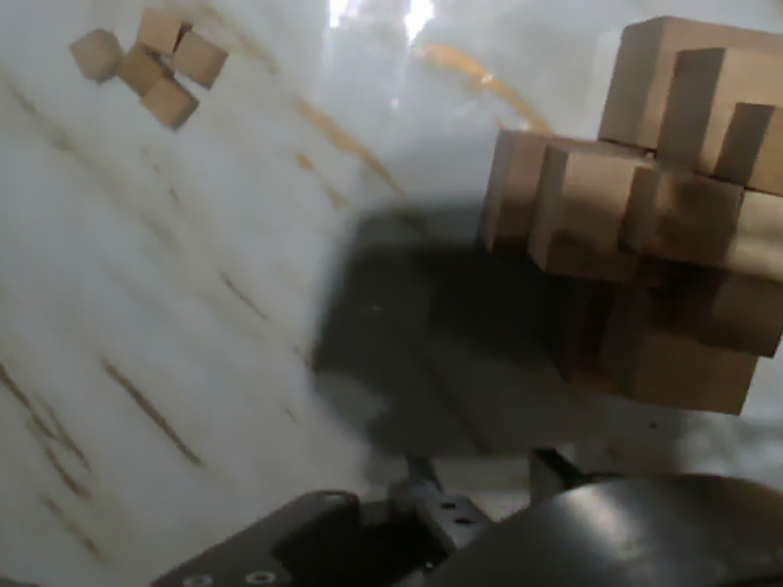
the small tan block at (95, 49) how wide
I need it in m. Answer in a sentence.
The real-world width of the small tan block at (95, 49) is close to 0.024 m.
